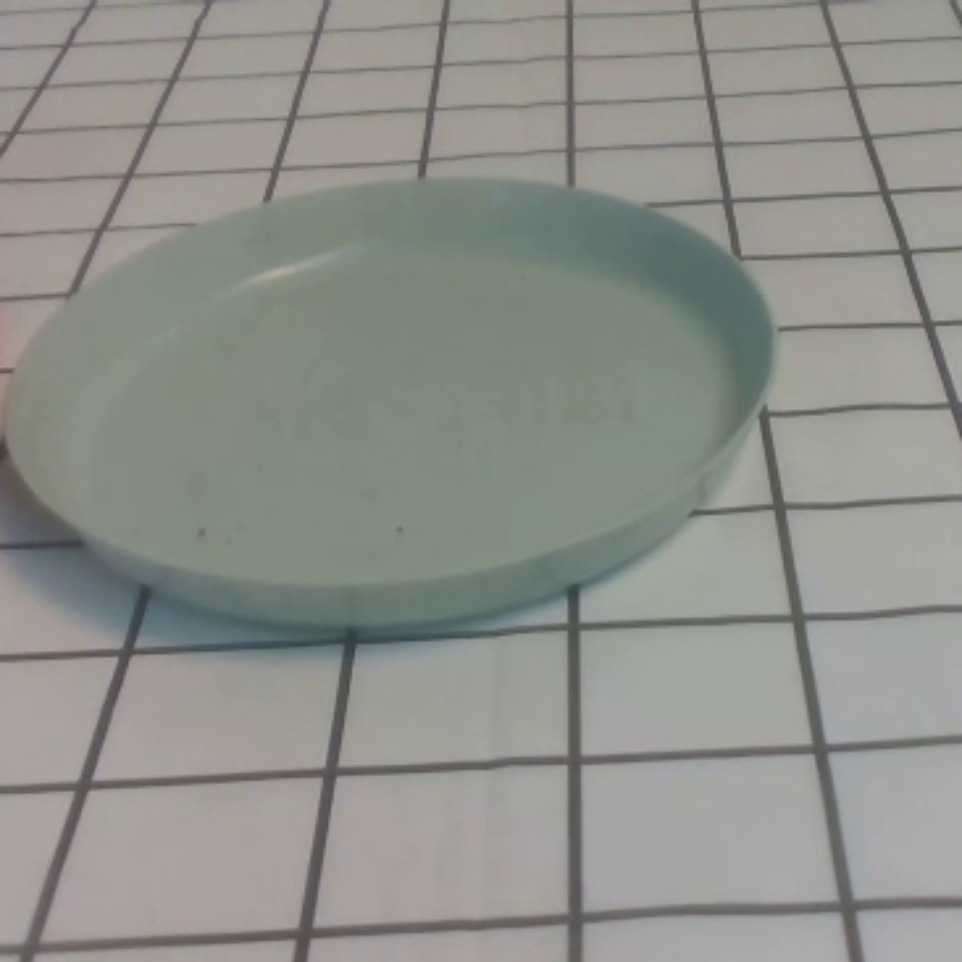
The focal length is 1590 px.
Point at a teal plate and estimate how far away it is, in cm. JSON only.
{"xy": [379, 406], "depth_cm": 42.3}
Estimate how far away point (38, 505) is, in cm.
40.0
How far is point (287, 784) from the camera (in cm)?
32.7
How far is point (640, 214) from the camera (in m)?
0.463
